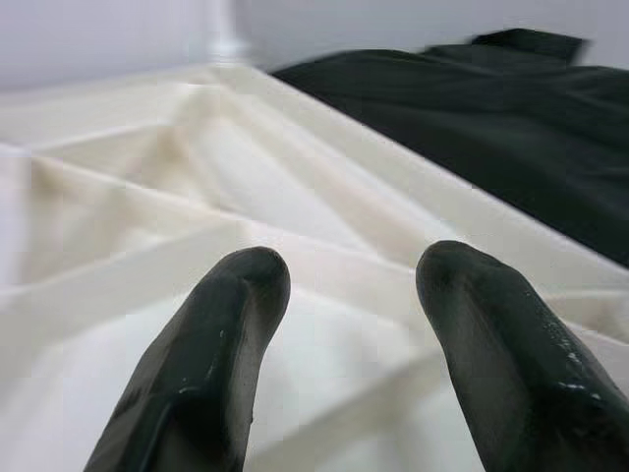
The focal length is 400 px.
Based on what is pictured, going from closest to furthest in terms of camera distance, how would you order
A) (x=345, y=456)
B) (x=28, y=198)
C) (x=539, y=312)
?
(x=539, y=312) < (x=345, y=456) < (x=28, y=198)

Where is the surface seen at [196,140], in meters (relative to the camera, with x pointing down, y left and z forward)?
(-0.077, 0.105, 0.336)

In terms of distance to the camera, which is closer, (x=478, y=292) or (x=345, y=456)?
(x=478, y=292)

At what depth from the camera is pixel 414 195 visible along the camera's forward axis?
9.32 inches

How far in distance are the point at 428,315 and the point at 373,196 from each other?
5.85 inches

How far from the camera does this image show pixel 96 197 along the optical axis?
25.3 centimetres

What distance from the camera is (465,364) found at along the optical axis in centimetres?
7.7

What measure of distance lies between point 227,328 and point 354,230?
0.170 metres

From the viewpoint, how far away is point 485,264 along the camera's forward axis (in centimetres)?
8.0

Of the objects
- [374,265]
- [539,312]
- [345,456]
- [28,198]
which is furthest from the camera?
[28,198]

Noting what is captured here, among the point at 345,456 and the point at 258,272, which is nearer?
the point at 258,272

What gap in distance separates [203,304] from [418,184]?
0.196m

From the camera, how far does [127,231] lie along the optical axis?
0.228 meters

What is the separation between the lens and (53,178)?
271 millimetres

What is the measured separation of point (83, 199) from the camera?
0.256 m

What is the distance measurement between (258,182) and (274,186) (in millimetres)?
13

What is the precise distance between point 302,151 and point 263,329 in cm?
22.4

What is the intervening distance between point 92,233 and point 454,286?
0.198 meters

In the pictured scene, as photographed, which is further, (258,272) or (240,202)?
(240,202)

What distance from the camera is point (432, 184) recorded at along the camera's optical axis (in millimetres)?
239

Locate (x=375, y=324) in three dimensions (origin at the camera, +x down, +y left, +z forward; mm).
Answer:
(41, -25, 178)

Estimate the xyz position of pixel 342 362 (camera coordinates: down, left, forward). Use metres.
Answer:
(0.052, -0.009, 0.161)

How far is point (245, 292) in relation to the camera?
0.073m
